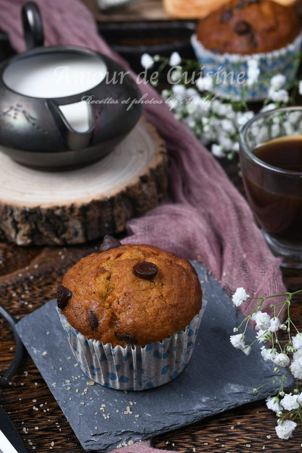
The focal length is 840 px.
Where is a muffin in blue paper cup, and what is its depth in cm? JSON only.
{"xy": [130, 315], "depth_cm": 39.8}
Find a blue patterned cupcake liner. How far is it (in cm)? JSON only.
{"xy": [134, 358], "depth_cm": 39.8}
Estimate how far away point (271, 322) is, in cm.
38.4
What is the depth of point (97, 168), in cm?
53.8
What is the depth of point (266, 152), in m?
0.496
